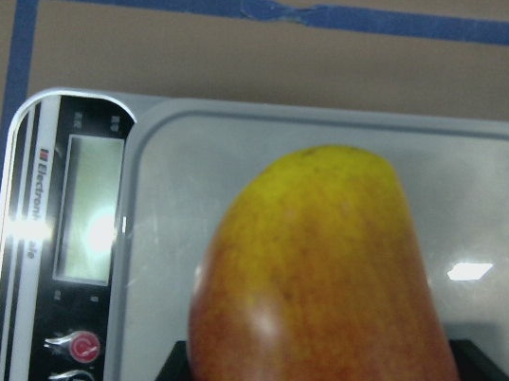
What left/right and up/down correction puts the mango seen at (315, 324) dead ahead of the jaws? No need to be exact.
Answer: left: 1 cm, up: 3 cm
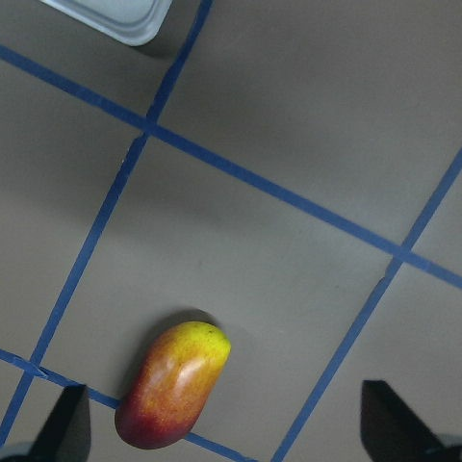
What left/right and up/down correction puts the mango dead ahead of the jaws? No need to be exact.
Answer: left: 3 cm, down: 10 cm
